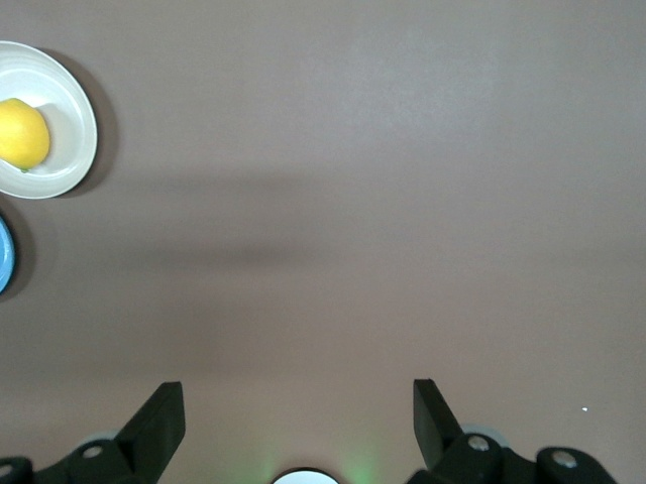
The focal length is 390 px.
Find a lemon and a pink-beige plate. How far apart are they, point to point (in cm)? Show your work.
Lemon: pixel (22, 134), depth ≈ 49.6 cm
Pink-beige plate: pixel (74, 130), depth ≈ 53.5 cm
Gap across the image ≈ 4.3 cm
Depth gap = 53.5 - 49.6 = 3.9 cm
Distance = √(gap across the image² + depth gap²) = √(4.3² + 3.9²) = 5.8 cm
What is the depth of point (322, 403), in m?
0.657
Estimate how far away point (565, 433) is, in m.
0.664
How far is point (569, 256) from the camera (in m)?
0.581
